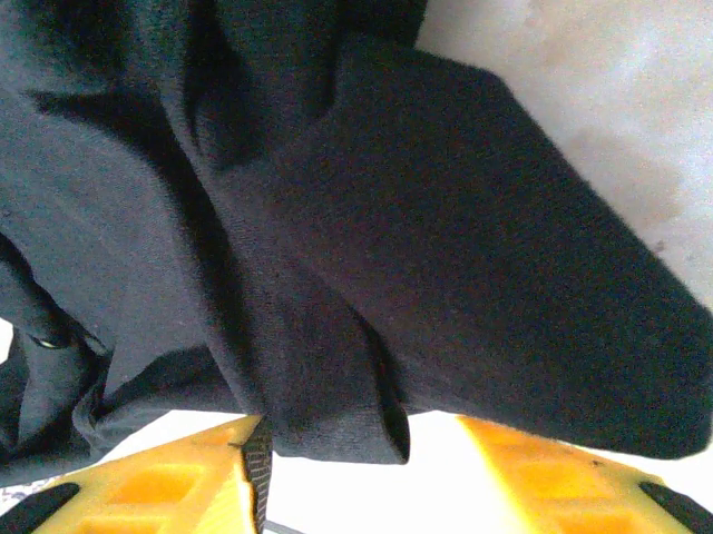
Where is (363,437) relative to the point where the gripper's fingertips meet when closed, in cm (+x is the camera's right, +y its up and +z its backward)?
(0.1, -0.2, -0.5)

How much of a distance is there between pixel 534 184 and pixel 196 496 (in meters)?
0.07

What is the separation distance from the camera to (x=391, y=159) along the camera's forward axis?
0.233 ft

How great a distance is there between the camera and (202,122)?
8.2cm

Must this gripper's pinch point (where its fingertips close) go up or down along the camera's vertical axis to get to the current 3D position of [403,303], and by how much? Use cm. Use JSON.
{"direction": "up", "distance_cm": 3.0}

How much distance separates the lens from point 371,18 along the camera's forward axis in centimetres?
6.6

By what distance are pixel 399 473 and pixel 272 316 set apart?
81 millimetres

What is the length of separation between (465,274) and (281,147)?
3.9 centimetres

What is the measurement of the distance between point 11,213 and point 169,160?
6.20 inches

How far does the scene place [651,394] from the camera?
0.07m

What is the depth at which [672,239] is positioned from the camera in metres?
0.06

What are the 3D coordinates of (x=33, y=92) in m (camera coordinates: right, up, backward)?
(-0.078, 0.043, -0.105)

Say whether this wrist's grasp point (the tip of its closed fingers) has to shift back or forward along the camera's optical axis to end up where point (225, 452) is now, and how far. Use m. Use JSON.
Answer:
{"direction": "back", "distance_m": 0.020}

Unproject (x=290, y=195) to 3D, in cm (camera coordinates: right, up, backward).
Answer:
(-1.2, 1.3, -7.7)

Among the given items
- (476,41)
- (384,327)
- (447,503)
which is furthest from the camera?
(447,503)

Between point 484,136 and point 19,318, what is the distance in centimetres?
27.5

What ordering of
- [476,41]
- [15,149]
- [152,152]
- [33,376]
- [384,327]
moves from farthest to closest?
[33,376] → [15,149] → [152,152] → [384,327] → [476,41]

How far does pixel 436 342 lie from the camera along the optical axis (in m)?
0.08

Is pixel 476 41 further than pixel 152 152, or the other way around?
pixel 152 152

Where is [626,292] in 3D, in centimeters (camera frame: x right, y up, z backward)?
(4.2, -0.3, -6.7)

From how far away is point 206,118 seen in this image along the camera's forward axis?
0.08 metres

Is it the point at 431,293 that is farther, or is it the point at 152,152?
the point at 152,152

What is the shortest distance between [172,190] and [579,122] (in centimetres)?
8.5

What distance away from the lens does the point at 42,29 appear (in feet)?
0.30

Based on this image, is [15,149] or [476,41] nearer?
[476,41]

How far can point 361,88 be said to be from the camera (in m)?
0.07

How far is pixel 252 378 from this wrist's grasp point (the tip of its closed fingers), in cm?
3.3
